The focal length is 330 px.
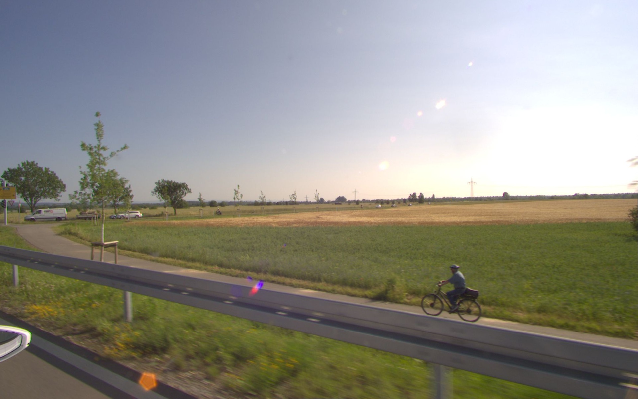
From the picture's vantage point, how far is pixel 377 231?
34986 mm

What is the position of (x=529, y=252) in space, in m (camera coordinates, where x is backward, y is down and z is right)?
(-21.32, 2.97, 13.70)

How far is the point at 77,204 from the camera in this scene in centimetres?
1049

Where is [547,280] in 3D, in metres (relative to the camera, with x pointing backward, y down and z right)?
(-14.05, 3.09, 9.80)

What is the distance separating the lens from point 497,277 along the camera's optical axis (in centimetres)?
1495

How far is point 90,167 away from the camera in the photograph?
38.0 feet

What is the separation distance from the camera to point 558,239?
28.2 m

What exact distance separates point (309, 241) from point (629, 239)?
85.1 feet

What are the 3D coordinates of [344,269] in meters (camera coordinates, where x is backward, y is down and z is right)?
(-16.02, 2.99, 1.24)

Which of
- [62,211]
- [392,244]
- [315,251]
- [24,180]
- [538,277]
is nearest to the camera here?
[538,277]

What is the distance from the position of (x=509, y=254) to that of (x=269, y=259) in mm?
15003

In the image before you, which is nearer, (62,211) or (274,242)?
(274,242)

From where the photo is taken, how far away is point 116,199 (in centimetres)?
1169

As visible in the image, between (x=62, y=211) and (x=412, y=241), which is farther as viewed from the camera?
(x=62, y=211)

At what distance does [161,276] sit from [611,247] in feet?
98.4

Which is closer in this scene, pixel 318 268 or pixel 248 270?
pixel 318 268

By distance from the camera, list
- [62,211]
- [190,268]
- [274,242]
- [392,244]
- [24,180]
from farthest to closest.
[24,180] → [62,211] → [274,242] → [392,244] → [190,268]

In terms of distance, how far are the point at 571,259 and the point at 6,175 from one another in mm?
91187

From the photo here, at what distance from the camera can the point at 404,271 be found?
16192 mm

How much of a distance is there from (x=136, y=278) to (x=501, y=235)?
30949mm

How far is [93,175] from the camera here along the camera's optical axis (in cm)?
1097

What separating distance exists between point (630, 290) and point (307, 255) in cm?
1548

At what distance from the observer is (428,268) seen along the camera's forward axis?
16.6 m
